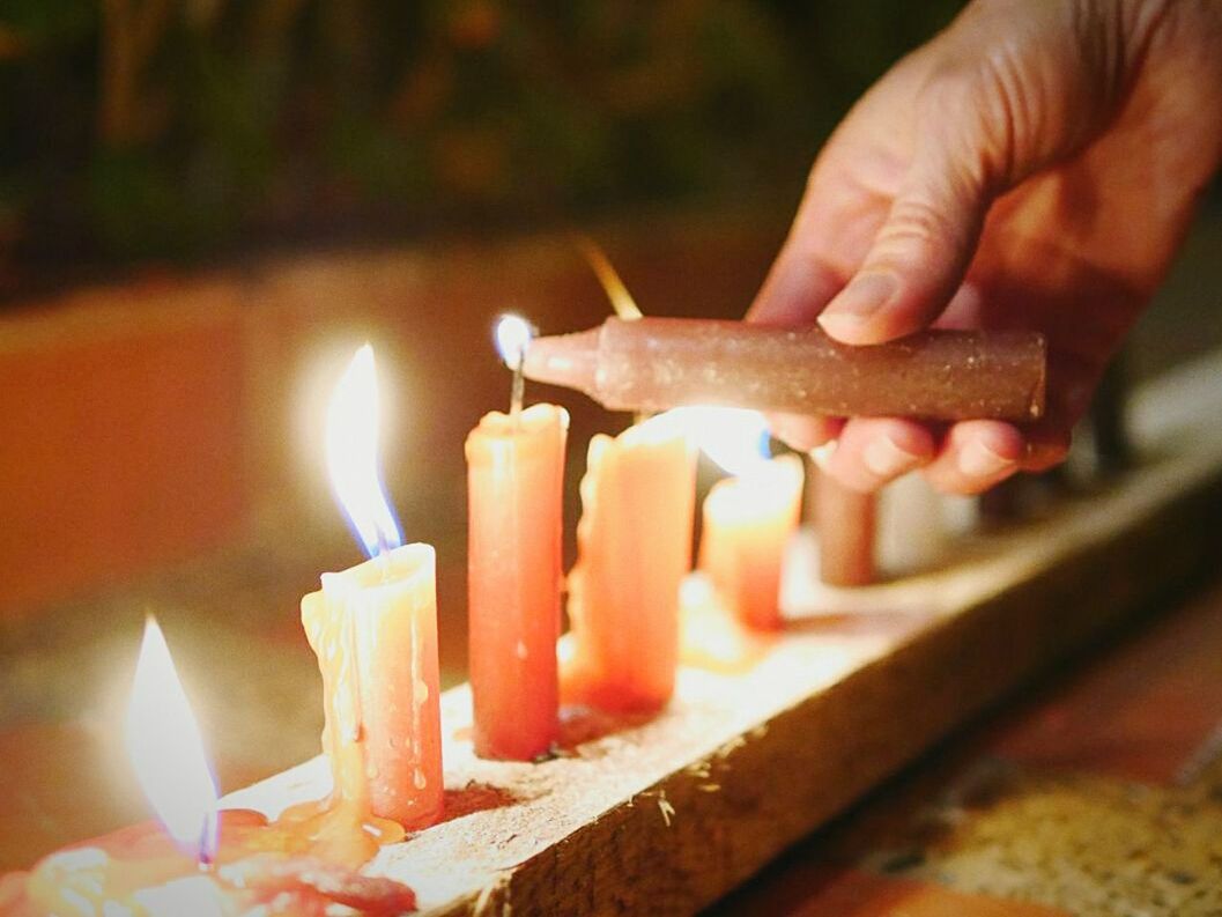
1. checking depth order, the lit candle @ (376, 635) or the pale yellow candle @ (629, 569) nearer the camera?
The lit candle
2. Please, the length of the pale yellow candle @ (629, 569)?
71 mm
3. What's the grasp width for the lit candle @ (376, 635)?
27 mm
4. How wide must the gripper open to fit around the pale yellow candle @ (629, 569)?
26 mm
5. What's the span of the lit candle @ (376, 635) along its longest direction?
102 mm
6. how wide would u say the brown candle @ (795, 369) is
18 mm
